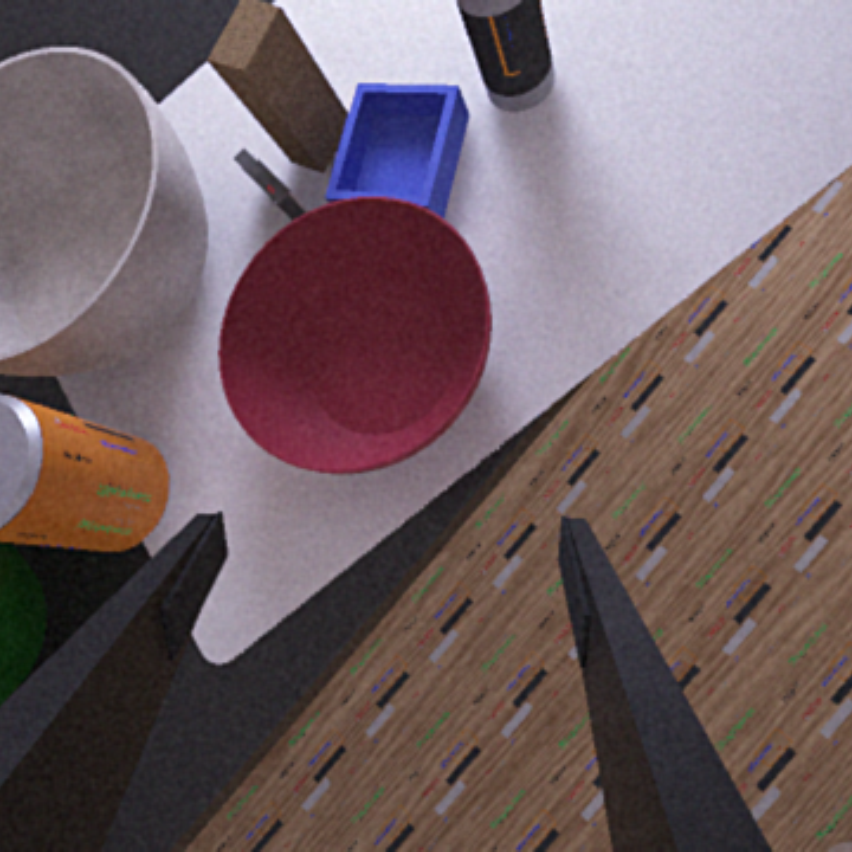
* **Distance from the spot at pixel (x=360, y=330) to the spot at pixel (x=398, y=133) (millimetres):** 133
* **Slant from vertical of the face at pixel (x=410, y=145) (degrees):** 90
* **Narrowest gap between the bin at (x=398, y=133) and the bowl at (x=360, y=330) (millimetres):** 15
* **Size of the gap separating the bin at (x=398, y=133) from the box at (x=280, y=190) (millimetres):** 19
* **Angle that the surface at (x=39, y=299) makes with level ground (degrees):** 0
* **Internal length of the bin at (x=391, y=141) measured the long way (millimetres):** 68
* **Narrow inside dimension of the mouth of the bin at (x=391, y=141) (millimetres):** 56
